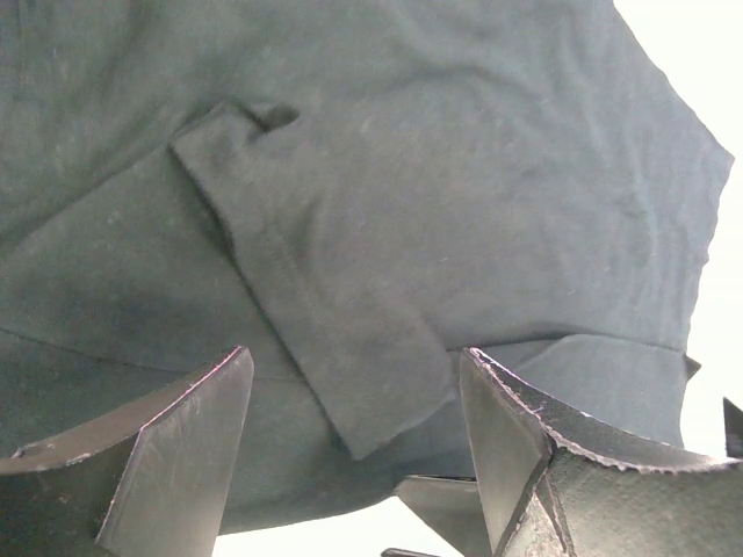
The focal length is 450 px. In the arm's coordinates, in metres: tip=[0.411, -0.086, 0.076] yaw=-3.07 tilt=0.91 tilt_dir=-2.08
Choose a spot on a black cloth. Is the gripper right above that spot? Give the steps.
Black cloth: pixel (489, 179)
Spot straight below the gripper: (274, 322)
Gap right in the image: about 0.138 m
Gap up in the image: about 0.071 m
Image right, in the arm's axes = (cos(yaw), sin(yaw)) = (cos(-3.07), sin(-3.07)) = (-0.997, -0.072)
Image up, in the arm's axes = (-sin(yaw), cos(yaw)) = (0.072, -0.997)
Move = gap right * image right + gap up * image up = 0.138 * (-0.997, -0.072) + 0.071 * (0.072, -0.997) = (-0.132, -0.081) m
Goal = tip + move = (0.411, -0.086) + (-0.132, -0.081) = (0.279, -0.167) m
Distance to move = sqrt((-0.132)^2 + (-0.081)^2) = 0.155 m
Lined up (within 0.02 m)? 0.155 >= 0.02, so no
